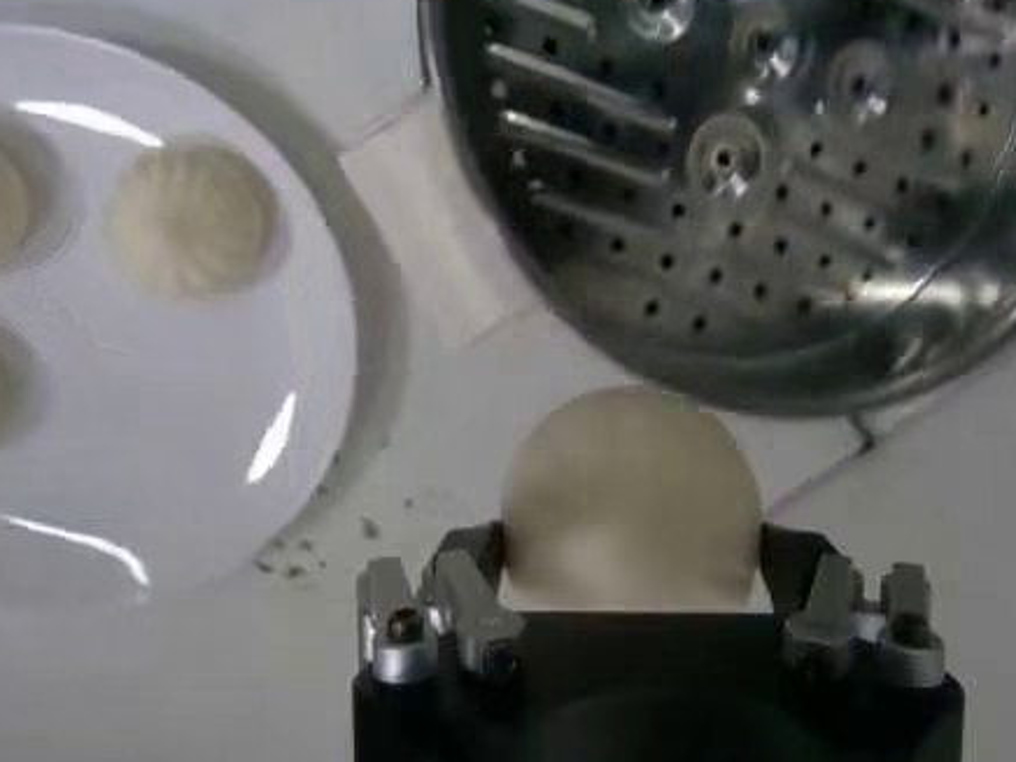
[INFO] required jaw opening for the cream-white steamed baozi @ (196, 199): 9.1cm
